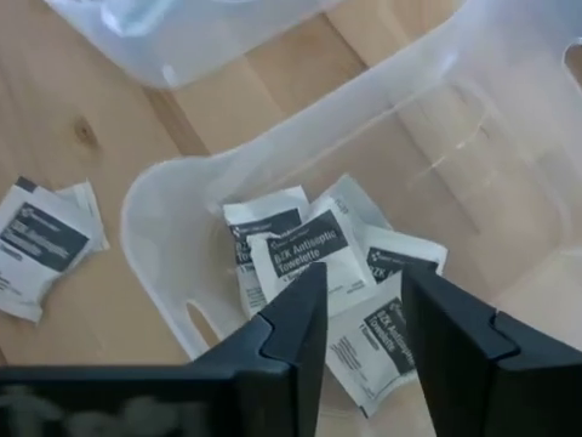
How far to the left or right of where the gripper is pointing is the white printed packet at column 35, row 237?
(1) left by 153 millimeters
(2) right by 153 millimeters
1
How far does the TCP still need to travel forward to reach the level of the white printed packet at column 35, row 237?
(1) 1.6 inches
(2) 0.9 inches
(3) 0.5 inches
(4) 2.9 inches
4
